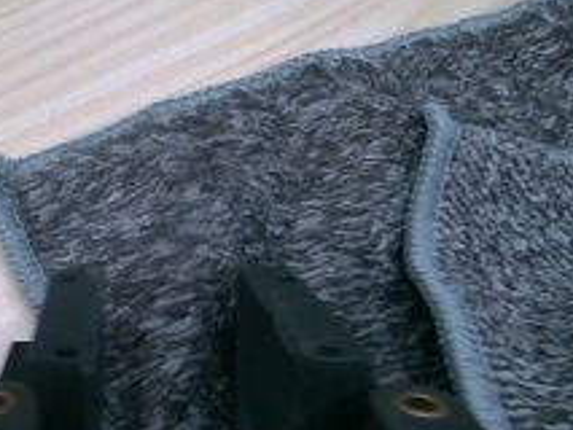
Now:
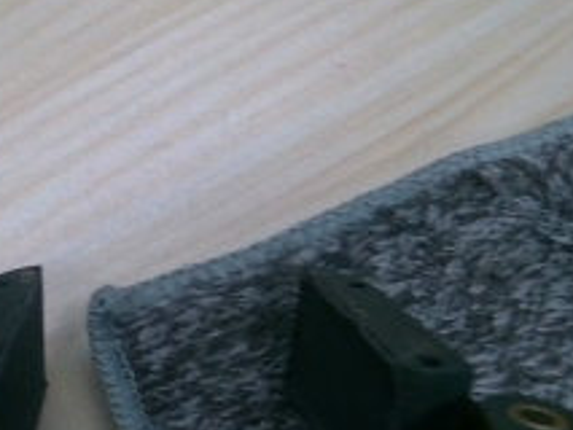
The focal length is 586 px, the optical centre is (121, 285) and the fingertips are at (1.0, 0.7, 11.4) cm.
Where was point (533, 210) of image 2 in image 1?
[361, 91]
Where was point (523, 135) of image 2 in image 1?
[365, 46]
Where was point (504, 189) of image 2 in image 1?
[338, 75]
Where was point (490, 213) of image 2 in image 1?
[326, 95]
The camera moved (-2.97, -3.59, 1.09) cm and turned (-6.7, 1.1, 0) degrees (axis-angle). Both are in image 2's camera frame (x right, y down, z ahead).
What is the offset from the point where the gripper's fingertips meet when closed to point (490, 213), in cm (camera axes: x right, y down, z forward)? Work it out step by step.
In image 1: (326, 95)
Lens distortion: small
Corrected for the turn = (326, 95) rotated by (6.7, -1.1, 0) degrees = (323, 18)
Shift in y = 18 − 213 = -195 px
Pixels from centre = 18 − 285 = -267 px
Depth = (focal length × move down − pixels from centre × move ahead) / shift = (586 × (-3.59) − (-267) × 1.09) / (-195) = (-2103.74 − (-291.03)) / (-195) = -1812.71 / (-195) = 9.3 cm
Right of the camera = (x − centre x) × depth / focal length = (490 − 121) × 9.3 / 586 = 5.9 cm
Down from the camera = (y − centre y) × depth / focal length = (213 − 285) × 9.3 / 586 = -1.1 cm
Offset = (right, down, depth) − fingertips = (5.9, -1.1, 9.3) − (1.0, 0.7, 11.4) = (4.9, -1.8, -2.1) cm
Would the fingertips close on that exact spot? no
